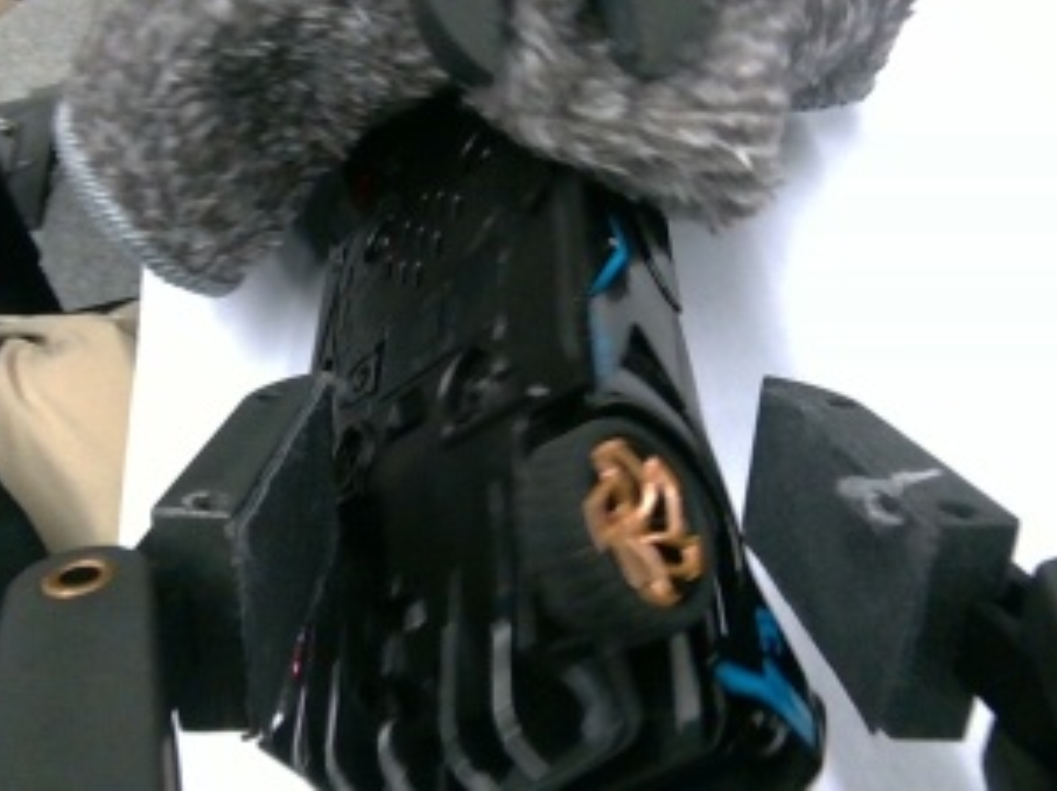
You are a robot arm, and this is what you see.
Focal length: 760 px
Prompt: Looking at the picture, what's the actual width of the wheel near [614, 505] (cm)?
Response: roughly 2.0 centimeters

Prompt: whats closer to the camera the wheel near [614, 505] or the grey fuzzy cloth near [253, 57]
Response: the wheel

